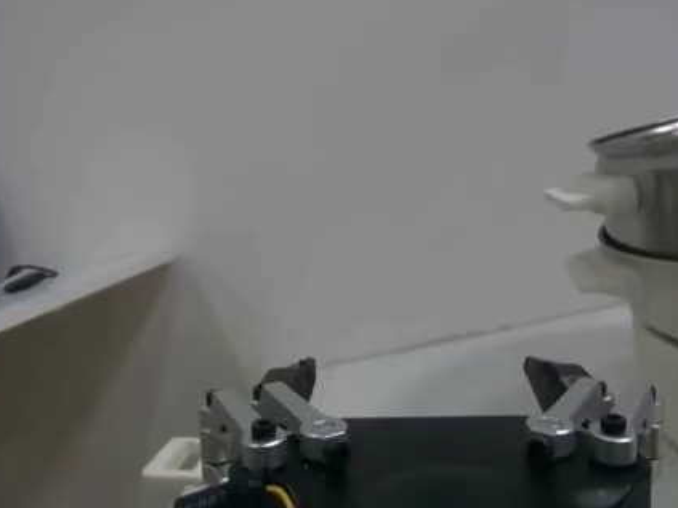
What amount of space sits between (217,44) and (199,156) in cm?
14.0

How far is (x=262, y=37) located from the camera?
654 mm

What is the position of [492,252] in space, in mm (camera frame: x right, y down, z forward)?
(197, -2, 656)

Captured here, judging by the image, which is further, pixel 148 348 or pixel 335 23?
pixel 148 348

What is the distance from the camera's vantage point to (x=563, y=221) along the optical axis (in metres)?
0.634

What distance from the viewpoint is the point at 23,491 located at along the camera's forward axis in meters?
0.820

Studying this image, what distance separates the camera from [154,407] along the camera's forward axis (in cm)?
76.6

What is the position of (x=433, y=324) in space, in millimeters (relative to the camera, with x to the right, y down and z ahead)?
(126, 93, 686)

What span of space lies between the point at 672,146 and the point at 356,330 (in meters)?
0.488

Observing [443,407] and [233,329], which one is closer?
[443,407]

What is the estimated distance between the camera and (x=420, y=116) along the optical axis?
638 mm

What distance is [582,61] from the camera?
0.595 metres

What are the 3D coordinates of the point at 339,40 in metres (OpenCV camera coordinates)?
(0.001, -0.259, 0.639)

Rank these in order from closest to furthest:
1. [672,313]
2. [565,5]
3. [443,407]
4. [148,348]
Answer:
1. [672,313]
2. [443,407]
3. [565,5]
4. [148,348]

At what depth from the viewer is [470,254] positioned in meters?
0.661

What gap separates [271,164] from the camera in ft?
2.230

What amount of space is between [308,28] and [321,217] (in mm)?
232

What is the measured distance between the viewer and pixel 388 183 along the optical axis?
66.0 centimetres

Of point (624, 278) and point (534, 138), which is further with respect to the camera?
point (534, 138)

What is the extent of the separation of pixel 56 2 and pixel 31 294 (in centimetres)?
38.3

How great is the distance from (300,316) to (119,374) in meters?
0.270

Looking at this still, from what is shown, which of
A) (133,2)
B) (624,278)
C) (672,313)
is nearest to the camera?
(672,313)

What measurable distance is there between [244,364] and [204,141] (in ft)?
0.983
